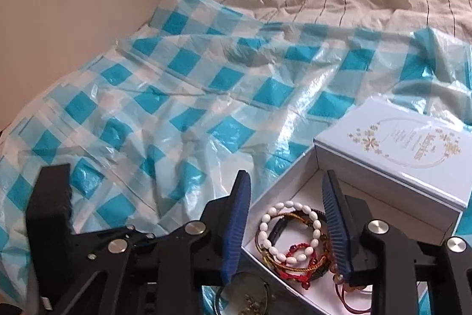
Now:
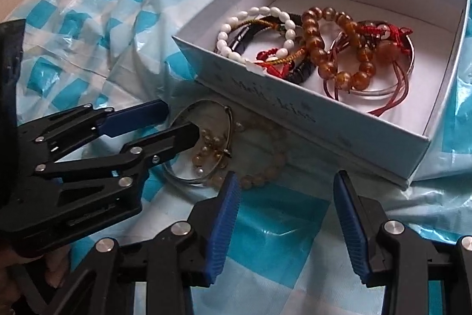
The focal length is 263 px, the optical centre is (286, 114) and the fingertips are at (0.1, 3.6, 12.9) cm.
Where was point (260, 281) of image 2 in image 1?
out of view
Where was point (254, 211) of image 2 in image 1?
out of view
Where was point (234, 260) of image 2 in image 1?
out of view
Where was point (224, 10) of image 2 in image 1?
[266, 202]
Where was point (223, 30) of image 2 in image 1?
[264, 221]
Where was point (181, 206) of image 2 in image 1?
out of view
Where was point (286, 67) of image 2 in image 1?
[310, 274]
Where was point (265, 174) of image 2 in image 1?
out of view
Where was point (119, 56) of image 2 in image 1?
[167, 201]
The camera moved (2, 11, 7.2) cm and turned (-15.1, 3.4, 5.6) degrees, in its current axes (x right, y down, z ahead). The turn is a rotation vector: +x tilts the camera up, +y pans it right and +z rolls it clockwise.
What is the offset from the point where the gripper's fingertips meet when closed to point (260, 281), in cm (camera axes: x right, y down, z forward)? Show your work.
Match in image 1: out of view, so can't triangulate
Depth by eye ≈ 12.0 cm
Right of the camera ≈ -1.4 cm
Down from the camera ≈ 9.0 cm
From the fingertips = (right, down, depth) − fingertips = (-1.4, 9.0, 12.0) − (0.1, 3.6, 12.9) = (-1.5, 5.4, -0.9) cm
Between the fingers? no
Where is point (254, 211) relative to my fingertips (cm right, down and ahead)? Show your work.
Match in image 1: out of view, so can't triangulate
Depth by eye ≈ 14.5 cm
Right of the camera ≈ -1.9 cm
Down from the camera ≈ 5.7 cm
From the fingertips = (right, down, depth) − fingertips = (-1.9, 5.7, 14.5) − (0.1, 3.6, 12.9) = (-2.0, 2.1, 1.6) cm
Between the fingers? no
